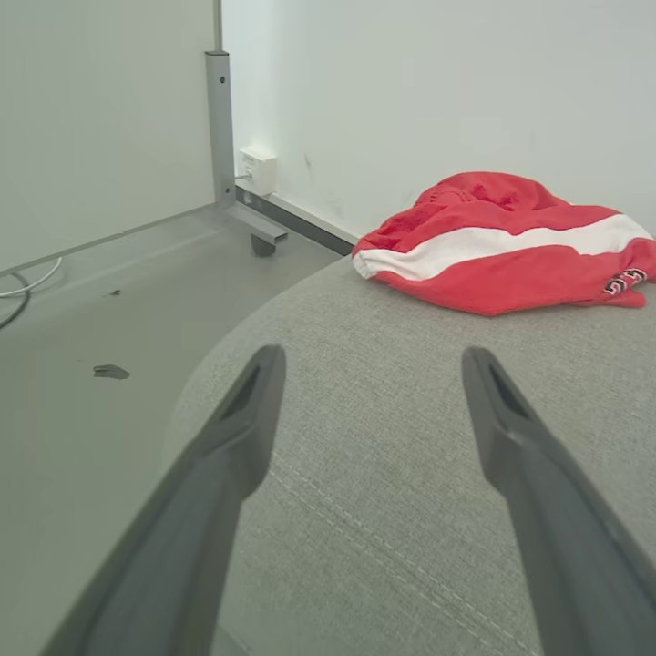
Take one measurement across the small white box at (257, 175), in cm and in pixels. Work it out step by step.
True size ≈ 10.0 cm
Endpoints: (257, 147), (257, 193)
Size in the image = 193 − 147 = 46 px
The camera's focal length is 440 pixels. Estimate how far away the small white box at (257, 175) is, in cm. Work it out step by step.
Distance = focal length × true size ÷ size in the image = 440 × 10.0 ÷ 46 = 95.7 cm
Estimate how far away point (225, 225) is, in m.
1.076
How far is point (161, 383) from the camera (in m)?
0.645
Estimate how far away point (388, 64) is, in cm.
77.9
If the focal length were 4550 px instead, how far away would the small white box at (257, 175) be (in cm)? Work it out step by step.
Distance = focal length × true size ÷ size in the image = 4550 × 10.0 ÷ 46 = 989.1 cm
